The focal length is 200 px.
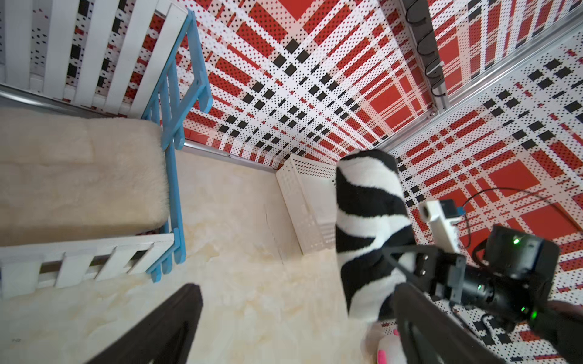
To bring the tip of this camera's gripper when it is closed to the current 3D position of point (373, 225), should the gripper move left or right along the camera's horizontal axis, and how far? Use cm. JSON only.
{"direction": "right", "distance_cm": 12.2}

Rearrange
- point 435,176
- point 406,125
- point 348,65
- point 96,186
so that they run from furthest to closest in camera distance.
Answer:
point 406,125
point 435,176
point 348,65
point 96,186

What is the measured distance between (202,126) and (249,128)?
0.111 meters

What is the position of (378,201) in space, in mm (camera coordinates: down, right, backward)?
(32, 135, -327)

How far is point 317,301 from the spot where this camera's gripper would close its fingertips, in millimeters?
451

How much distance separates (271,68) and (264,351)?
0.480m

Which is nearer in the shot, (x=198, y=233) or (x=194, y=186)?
(x=198, y=233)

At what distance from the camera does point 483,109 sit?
1.904 ft

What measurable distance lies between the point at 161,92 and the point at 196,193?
0.562ft

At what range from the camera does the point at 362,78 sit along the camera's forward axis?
0.480 m

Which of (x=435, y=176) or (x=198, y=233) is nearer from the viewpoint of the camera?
(x=198, y=233)

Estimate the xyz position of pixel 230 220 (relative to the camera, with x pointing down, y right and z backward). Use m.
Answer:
(0.079, -0.130, -0.418)

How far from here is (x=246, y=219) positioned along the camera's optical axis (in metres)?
0.451

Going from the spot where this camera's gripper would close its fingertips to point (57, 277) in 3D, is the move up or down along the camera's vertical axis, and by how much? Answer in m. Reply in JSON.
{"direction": "down", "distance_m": 0.039}

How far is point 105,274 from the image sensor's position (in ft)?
0.767

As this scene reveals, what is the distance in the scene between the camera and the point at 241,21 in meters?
0.321

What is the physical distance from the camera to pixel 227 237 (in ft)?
1.299

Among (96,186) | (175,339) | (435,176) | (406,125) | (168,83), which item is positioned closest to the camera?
(175,339)

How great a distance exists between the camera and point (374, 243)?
30.9cm

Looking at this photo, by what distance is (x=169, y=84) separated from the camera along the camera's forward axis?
308mm

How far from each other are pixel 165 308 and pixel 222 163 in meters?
0.431

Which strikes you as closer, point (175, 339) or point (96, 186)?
point (175, 339)

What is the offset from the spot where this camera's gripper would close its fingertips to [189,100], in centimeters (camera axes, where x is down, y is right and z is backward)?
(-14.0, -12.5, -15.0)

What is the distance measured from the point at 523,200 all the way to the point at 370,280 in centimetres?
52.1

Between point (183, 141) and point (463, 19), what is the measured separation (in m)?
0.571

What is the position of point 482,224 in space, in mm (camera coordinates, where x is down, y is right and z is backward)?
(114, 514, -556)

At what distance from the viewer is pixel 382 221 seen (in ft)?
1.043
